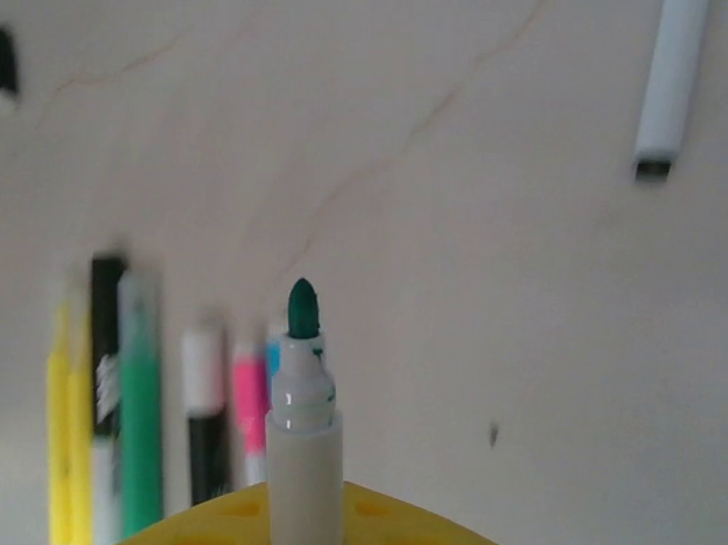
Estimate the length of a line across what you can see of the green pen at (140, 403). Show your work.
Actual size: about 1.5 cm
Endpoints: (122, 404), (159, 403)
Size in pixels = sqrt((159 - 122)^2 + (404 - 403)^2) = 37 px
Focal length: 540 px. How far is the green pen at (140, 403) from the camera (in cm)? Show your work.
Depth = focal length * actual size / size in pixels = 540 * 1.5 / 37 = 21.9 cm
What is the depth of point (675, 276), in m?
0.141
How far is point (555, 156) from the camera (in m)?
0.154
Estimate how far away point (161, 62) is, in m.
0.226
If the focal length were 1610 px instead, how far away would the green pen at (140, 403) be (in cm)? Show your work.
Depth = focal length * actual size / size in pixels = 1610 * 1.5 / 37 = 65.3 cm
